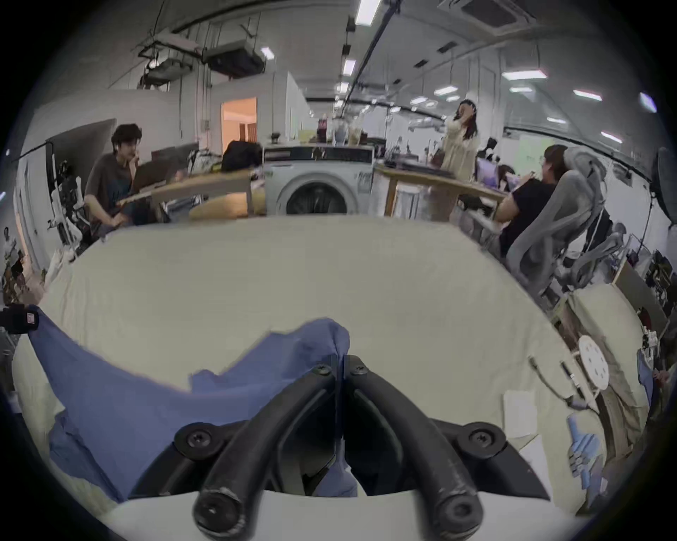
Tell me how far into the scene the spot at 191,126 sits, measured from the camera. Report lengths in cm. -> 340.0 cm
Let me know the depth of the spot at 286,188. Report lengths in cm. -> 100.3 cm
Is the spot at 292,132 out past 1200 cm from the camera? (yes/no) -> no
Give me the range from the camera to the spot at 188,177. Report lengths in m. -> 0.856 m
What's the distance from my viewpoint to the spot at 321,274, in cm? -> 45.7 cm
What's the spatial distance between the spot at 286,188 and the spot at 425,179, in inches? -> 29.9 in
